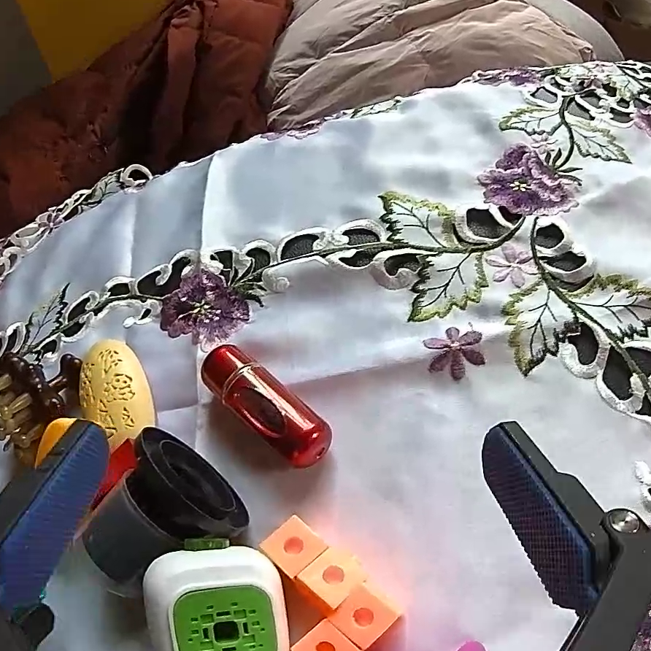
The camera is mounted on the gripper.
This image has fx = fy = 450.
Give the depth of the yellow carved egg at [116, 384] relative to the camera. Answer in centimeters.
Looks like 21 cm.
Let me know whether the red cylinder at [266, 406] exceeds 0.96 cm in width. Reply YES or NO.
YES
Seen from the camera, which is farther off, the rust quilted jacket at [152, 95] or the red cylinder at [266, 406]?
The more distant is the rust quilted jacket.
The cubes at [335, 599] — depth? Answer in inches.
5 in, roughly.
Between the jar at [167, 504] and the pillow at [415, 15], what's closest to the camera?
The jar is nearer.
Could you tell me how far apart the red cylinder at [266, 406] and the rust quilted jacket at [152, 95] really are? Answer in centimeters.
Close to 47 cm.
